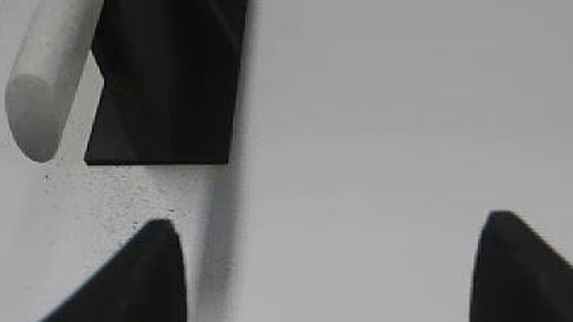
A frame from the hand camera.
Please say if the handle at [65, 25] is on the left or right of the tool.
Hmm, left.

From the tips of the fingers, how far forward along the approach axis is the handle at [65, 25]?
Around 16.6 centimetres forward.

